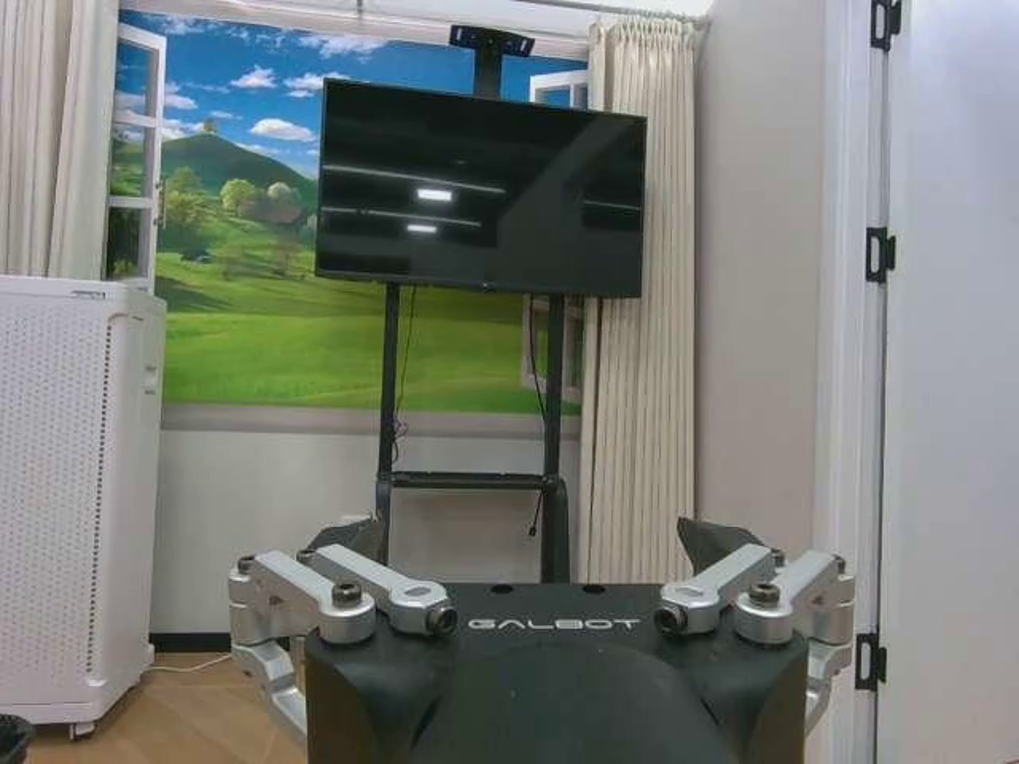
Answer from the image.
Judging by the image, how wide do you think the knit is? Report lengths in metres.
I can't find the knit in this picture.
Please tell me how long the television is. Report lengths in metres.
Around 0.9 meters long.
